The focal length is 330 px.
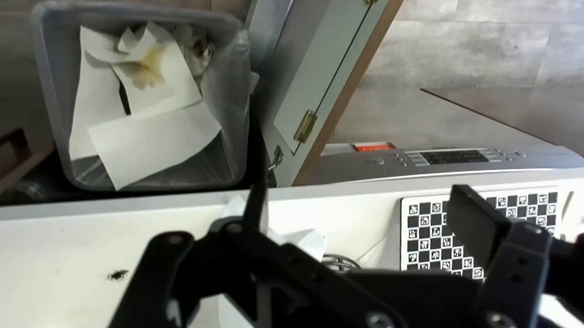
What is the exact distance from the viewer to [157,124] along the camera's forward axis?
83.6cm

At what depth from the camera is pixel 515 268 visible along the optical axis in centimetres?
8.8

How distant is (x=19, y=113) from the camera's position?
800mm

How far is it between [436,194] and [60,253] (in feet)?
1.82

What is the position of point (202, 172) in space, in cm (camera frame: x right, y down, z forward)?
(-22.0, 1.7, 80.2)

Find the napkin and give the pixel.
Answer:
(310, 241)

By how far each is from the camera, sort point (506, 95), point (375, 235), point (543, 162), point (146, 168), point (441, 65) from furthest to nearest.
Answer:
point (441, 65), point (506, 95), point (146, 168), point (543, 162), point (375, 235)

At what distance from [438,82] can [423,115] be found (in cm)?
40.5

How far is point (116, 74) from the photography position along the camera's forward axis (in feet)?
2.57

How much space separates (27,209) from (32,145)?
1.074 ft

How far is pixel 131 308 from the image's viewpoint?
0.08 m

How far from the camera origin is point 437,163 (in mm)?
603

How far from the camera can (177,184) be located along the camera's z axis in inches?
30.28

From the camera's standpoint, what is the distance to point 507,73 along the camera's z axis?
55.29 inches

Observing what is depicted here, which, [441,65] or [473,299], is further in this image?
[441,65]

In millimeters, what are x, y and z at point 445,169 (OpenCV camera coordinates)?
(262, 7, 583)

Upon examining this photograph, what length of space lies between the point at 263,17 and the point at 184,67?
0.28 m

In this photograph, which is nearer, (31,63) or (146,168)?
(146,168)
